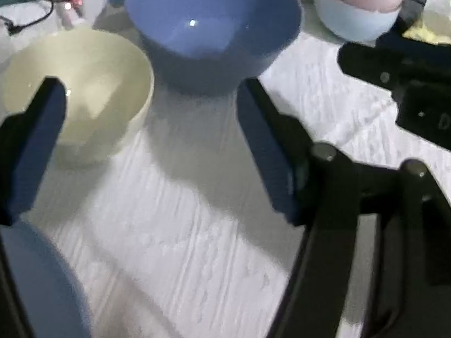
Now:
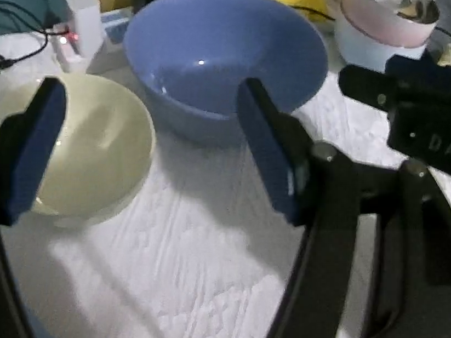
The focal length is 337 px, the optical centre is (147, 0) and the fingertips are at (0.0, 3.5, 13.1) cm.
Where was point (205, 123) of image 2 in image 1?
[198, 74]
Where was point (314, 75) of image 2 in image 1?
[291, 32]
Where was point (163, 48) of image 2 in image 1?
[157, 11]
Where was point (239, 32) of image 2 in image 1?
out of view
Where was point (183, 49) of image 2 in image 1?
[175, 11]
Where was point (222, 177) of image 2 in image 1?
[213, 121]
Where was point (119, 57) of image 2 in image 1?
[119, 19]
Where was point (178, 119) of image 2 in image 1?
[173, 73]
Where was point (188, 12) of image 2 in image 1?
out of view
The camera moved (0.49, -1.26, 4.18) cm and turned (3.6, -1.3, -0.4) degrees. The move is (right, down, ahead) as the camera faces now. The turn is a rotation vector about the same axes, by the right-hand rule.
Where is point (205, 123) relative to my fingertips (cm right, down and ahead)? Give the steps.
Match in image 1: (198, 74)
Lens distortion: too large to triangulate
Depth by eye ≈ 20.6 cm
Right of the camera ≈ 3.8 cm
Down from the camera ≈ 7.9 cm
From the fingertips = (right, down, depth) − fingertips = (3.8, 7.9, 20.6) − (0.0, 3.5, 13.1) = (3.8, 4.4, 7.5) cm
Between the fingers? no
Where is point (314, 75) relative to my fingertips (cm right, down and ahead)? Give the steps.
Match in image 1: (291, 32)
Lens distortion: too large to triangulate
Depth by eye ≈ 23.5 cm
Right of the camera ≈ 13.0 cm
Down from the camera ≈ 5.8 cm
From the fingertips = (right, down, depth) − fingertips = (13.0, 5.8, 23.5) − (0.0, 3.5, 13.1) = (13.0, 2.3, 10.4) cm
Between the fingers? no
